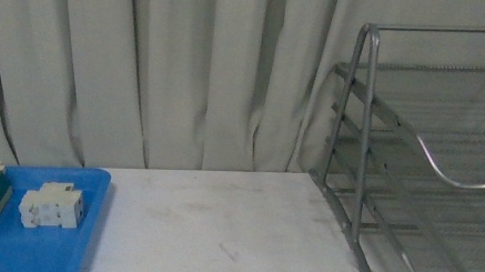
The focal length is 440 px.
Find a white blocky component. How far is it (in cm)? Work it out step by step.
Position in the image: (53, 205)
Endpoints: (19, 204), (82, 205)
Span in pixels = sqrt((82 - 19)**2 + (205 - 204)**2) = 63 px
Real span ~ 8.3 cm
Depth = focal length * real span / span in pixels = 440 * 8.3 / 63 = 58.0 cm
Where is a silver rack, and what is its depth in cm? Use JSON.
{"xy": [453, 123], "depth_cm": 68.1}
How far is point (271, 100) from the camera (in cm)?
66.9
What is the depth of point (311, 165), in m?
0.747
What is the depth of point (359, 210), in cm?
54.9
